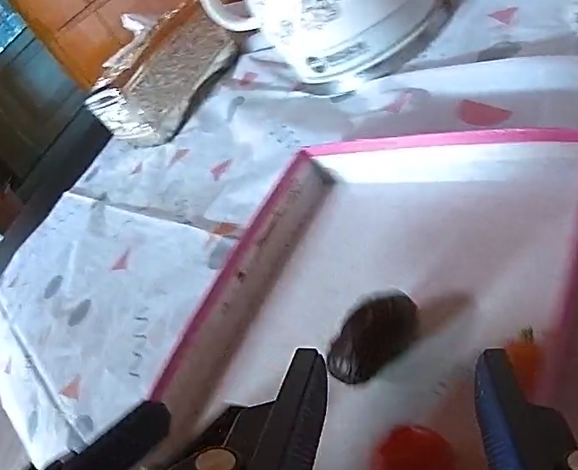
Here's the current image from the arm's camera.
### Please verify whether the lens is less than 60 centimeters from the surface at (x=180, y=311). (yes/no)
yes

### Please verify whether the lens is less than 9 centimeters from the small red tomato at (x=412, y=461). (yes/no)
no

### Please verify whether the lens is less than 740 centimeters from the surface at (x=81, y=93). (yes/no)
yes

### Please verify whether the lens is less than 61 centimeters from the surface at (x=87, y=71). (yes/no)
no

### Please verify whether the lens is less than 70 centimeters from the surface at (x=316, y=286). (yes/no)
yes

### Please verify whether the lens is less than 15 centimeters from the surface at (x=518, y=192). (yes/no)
no

